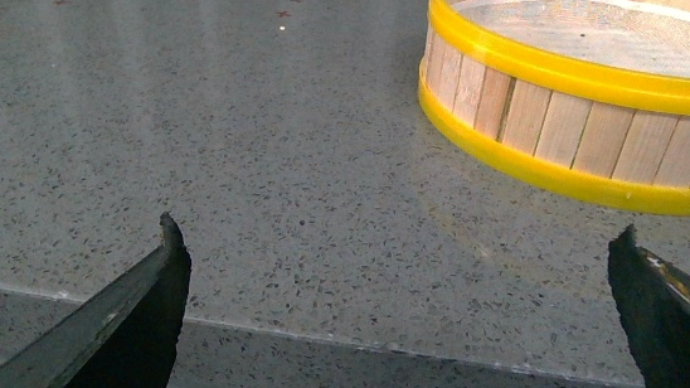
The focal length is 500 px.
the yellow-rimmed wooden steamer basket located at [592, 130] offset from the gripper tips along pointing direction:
12.3 cm
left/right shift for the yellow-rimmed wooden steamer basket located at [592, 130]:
10.1 cm to the right
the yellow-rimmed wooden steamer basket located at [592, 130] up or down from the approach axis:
down
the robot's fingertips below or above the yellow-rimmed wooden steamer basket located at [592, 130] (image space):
below
